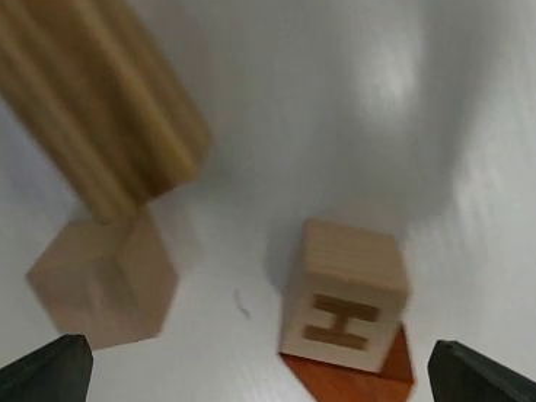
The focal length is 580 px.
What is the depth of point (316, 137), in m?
0.159
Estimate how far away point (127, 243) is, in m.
0.157
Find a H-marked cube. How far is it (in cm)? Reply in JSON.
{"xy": [347, 297], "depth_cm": 15.1}
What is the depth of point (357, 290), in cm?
15.0
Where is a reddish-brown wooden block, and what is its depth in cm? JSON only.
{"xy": [363, 401], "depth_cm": 17.0}
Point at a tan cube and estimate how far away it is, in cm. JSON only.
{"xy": [104, 280], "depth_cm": 15.5}
